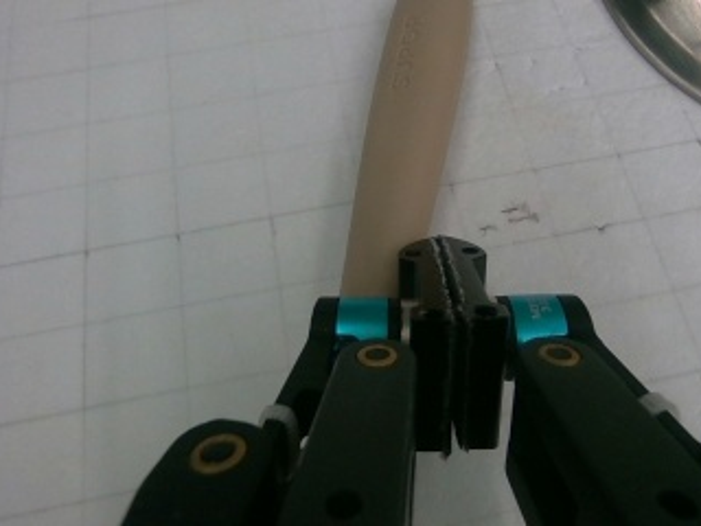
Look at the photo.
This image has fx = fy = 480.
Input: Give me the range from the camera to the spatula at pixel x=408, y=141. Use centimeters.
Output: Roughly 10.7 centimeters from the viewpoint.
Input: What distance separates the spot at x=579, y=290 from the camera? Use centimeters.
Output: Approximately 11.2 centimeters.
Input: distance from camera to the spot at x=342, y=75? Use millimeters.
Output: I'd estimate 139 millimeters.
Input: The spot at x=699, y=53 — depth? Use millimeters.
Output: 128 millimeters from the camera.
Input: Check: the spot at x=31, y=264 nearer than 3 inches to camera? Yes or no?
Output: No.
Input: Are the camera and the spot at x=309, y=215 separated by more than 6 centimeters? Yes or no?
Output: Yes.
